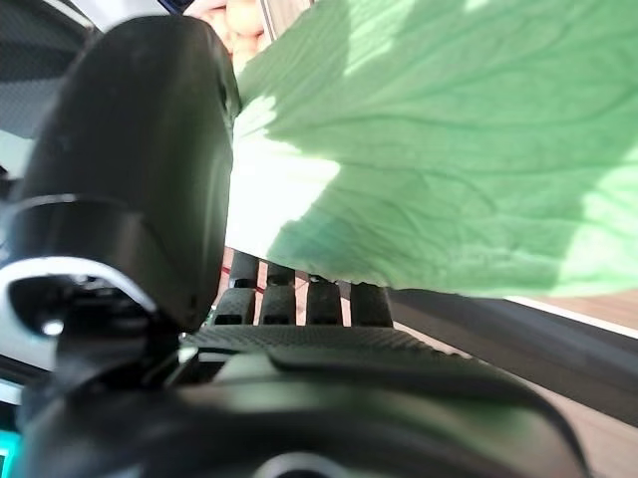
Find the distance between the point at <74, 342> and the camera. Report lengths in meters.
0.050 m

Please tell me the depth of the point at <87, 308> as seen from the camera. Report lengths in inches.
2.0 in

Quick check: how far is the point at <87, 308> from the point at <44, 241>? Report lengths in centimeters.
1.4 cm

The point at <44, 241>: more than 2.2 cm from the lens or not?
Yes

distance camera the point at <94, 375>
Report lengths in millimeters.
49 mm

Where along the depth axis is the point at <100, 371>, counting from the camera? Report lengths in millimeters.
49 mm

